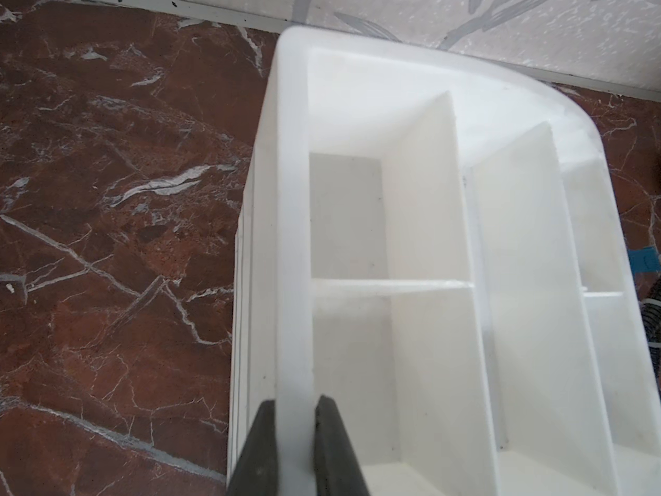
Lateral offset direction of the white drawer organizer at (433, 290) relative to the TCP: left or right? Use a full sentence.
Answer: From the hand's current position, the white drawer organizer at (433, 290) is to the right.
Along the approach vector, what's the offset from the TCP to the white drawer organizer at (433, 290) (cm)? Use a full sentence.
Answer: To be level with the white drawer organizer at (433, 290), the gripper must still advance 4.7 cm.
